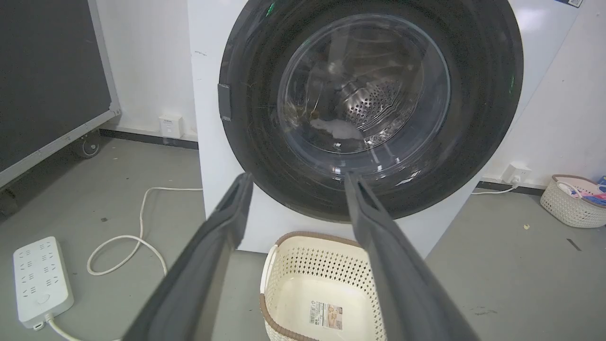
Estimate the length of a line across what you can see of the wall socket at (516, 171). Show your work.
True span ~ 10.6 cm
Opposite edges: (510, 184), (521, 164)
Span in the image = sqrt((521 - 510)**2 + (184 - 164)**2) = 23 px
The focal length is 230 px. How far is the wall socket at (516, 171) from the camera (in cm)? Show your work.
Distance = focal length * true span / span in the image = 230 * 10.6 / 23 = 106.0 cm
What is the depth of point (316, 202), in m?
0.49
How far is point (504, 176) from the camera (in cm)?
111.0
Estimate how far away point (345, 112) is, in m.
0.46
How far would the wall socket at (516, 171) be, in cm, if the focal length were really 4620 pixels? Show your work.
Distance = focal length * true span / span in the image = 4620 * 10.6 / 23 = 2129.2 cm
